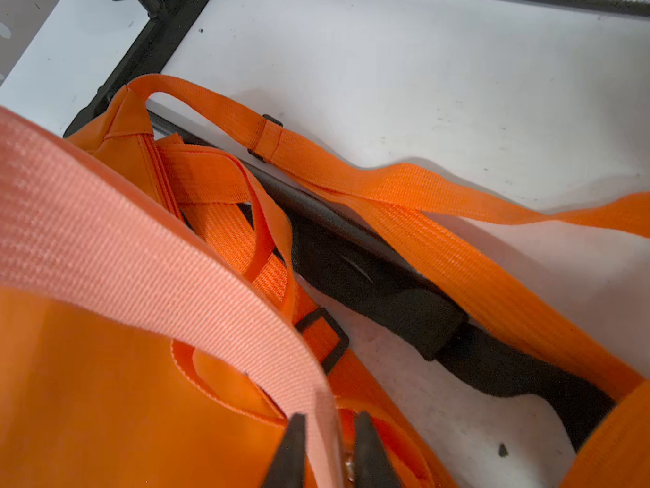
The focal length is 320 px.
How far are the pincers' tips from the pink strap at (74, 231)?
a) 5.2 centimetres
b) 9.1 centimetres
b
